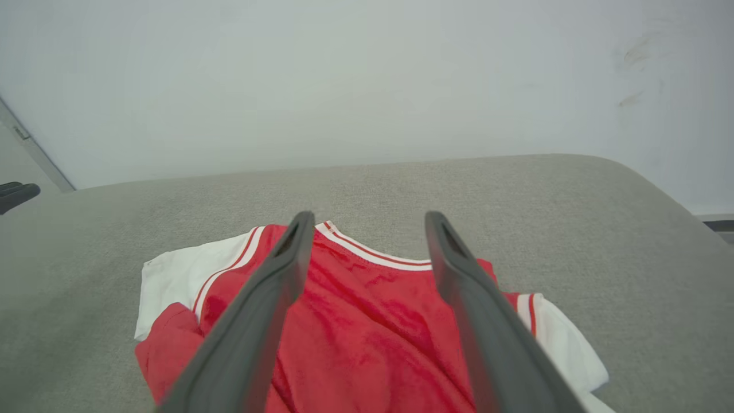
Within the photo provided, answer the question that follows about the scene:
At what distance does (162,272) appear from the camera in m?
0.299

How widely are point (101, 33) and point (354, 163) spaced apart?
56.9 centimetres

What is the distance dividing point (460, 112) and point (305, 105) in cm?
31.4

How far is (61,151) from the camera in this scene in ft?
2.319

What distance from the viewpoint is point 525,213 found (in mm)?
316

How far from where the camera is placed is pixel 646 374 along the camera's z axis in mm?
180

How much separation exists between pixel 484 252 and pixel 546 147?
1.436 feet

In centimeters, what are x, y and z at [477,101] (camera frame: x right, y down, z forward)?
(22.0, -20.0, 54.2)

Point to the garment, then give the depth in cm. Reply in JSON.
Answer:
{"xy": [373, 333], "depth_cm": 19.9}

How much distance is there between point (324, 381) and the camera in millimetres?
174

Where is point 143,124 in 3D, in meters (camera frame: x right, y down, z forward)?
(-0.518, -0.183, 0.636)

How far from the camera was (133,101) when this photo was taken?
60.3 centimetres

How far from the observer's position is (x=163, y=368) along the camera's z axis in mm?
187

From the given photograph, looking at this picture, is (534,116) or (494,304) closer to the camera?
(494,304)

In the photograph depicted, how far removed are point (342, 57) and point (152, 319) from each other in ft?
1.598

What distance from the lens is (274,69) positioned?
0.539 metres

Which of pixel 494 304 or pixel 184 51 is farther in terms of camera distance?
pixel 184 51

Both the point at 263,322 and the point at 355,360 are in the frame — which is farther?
the point at 355,360
